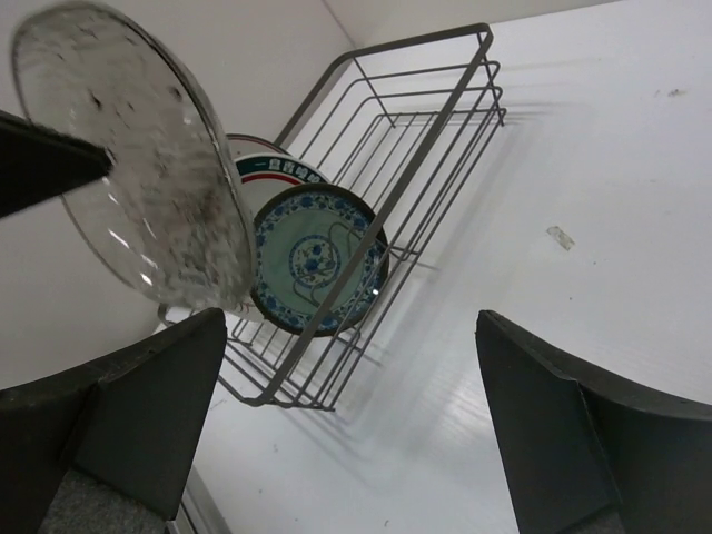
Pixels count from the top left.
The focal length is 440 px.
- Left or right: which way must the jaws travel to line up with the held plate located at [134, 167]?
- Left, I think.
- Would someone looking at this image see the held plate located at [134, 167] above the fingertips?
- Yes.
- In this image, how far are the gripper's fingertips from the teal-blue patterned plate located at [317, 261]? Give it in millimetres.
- Approximately 293 mm.
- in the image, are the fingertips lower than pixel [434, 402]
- No.
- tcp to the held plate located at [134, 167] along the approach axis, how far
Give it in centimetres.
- 9.3 cm from the fingertips.
